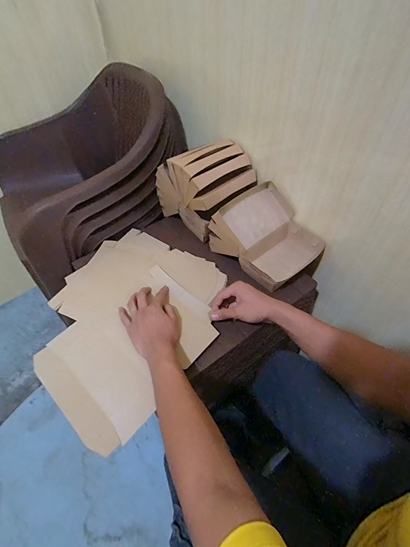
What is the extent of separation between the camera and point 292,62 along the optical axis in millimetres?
524

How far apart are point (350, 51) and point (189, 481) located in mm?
637

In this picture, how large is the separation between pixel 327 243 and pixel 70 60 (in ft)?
3.699

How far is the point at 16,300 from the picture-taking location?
1.427 m

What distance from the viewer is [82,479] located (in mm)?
908

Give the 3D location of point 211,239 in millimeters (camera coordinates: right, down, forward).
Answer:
(16, -86, 701)

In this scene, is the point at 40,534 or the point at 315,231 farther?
the point at 40,534

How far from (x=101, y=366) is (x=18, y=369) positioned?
90.8cm

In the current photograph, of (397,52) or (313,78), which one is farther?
(313,78)

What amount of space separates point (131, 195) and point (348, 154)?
548 millimetres

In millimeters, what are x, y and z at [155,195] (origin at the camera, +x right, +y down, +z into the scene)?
(-144, -228, 805)

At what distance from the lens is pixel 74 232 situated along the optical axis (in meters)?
0.735

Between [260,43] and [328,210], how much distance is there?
366 millimetres

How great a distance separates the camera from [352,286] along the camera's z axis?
0.633 meters

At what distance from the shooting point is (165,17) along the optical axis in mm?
730

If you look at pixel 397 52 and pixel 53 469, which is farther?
pixel 53 469

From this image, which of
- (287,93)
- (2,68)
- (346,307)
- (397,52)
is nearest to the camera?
(397,52)

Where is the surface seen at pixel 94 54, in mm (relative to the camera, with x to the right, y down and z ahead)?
(-405, -806, 1010)

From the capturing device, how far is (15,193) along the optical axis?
1011mm

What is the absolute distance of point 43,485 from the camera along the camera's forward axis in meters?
0.914

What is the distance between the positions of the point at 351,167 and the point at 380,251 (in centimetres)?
17.6

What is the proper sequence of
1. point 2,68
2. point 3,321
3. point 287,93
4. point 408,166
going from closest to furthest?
point 408,166, point 287,93, point 2,68, point 3,321

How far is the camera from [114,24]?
35.26 inches
